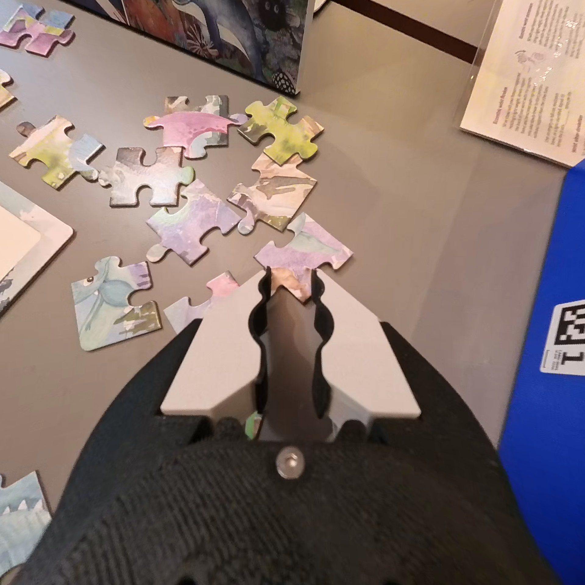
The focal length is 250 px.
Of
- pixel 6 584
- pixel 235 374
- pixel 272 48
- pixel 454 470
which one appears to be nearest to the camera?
pixel 454 470

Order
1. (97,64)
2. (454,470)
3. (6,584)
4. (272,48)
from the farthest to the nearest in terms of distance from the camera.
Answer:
(97,64) > (272,48) > (6,584) > (454,470)

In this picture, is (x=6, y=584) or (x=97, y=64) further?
(x=97, y=64)

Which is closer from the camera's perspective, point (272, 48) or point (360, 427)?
point (360, 427)

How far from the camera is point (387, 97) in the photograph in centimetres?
19.2

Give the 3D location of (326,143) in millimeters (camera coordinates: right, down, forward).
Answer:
(25, -111, 182)

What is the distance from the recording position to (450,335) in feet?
0.50

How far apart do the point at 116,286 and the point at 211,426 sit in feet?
0.44

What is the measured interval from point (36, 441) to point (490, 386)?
0.26 m

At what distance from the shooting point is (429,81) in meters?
0.20

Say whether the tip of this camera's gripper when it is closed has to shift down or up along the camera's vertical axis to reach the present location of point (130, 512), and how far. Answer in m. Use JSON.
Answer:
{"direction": "down", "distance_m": 0.053}

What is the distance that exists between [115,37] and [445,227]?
302 millimetres

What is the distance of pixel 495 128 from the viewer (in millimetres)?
184

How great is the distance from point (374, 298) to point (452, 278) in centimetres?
5.4

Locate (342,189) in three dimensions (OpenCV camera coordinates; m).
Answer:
(0.035, -0.073, 0.173)

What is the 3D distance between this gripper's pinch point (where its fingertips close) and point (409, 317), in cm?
7.9

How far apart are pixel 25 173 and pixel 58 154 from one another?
0.082 ft

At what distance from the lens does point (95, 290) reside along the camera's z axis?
0.502 ft

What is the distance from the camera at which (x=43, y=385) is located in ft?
0.46

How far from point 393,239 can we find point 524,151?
0.13 m

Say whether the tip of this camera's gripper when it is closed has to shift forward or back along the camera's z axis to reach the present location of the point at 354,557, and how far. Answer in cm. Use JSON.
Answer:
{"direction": "back", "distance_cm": 11.4}

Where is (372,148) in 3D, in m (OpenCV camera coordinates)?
(0.059, -0.107, 0.181)

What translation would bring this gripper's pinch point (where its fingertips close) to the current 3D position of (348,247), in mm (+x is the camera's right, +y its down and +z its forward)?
(37, -15, 11)

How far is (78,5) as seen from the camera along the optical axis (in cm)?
20.8

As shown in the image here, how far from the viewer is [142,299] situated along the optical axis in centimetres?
15.3

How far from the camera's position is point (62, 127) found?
0.18 metres

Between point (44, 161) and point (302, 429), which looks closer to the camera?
point (302, 429)
